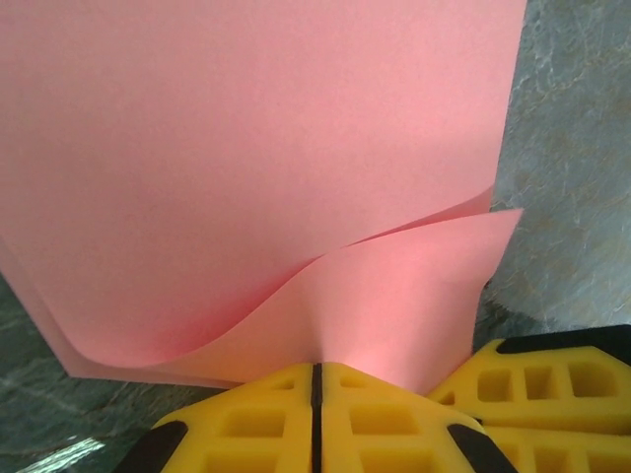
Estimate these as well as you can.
### Please report the distance between the lens and the spot at x=363, y=98. [inches] Reply in plain English.
Seen from the camera, the spot at x=363, y=98 lies at a depth of 2.8 inches.

### How far are the spot at x=409, y=137 and the spot at x=374, y=289 from each other (inches)? Reply in plain English.
The estimated distance from the spot at x=374, y=289 to the spot at x=409, y=137 is 1.4 inches.

### Give a pixel on any paper, and its distance along the optical axis in inches.
x=247, y=148, 2.5 inches

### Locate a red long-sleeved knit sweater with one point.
I can't find the red long-sleeved knit sweater in this picture.

